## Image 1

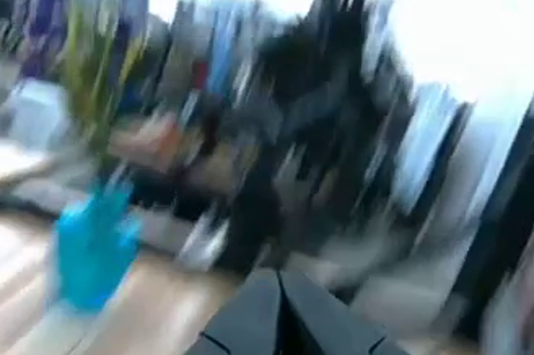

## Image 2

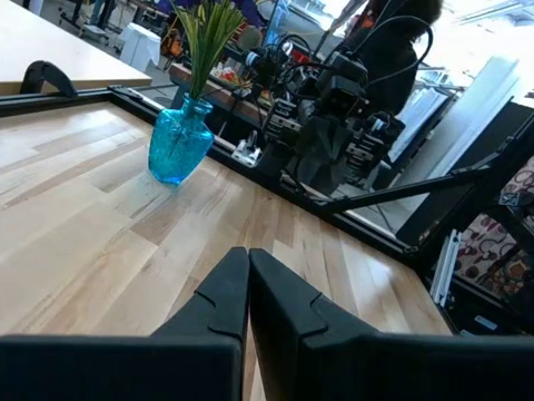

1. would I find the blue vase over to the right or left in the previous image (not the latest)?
left
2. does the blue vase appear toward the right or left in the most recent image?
left
